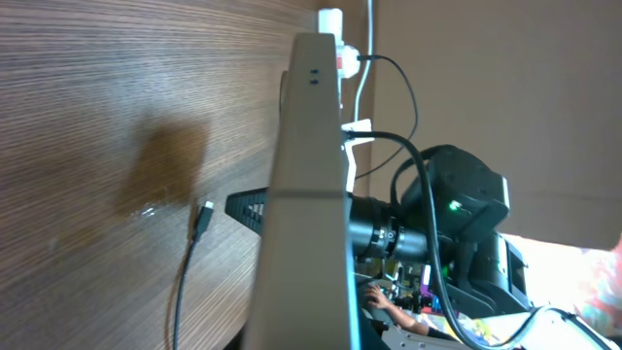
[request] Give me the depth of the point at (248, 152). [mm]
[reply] Estimated at 367 mm.
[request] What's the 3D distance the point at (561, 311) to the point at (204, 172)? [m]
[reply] Roughly 0.374 m in a straight line.
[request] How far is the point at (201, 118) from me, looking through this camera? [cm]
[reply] That's 29.2 cm.
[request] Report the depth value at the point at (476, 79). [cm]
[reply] Depth: 79.5 cm.
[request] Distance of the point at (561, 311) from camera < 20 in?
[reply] yep
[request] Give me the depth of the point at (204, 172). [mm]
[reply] Depth: 304 mm.
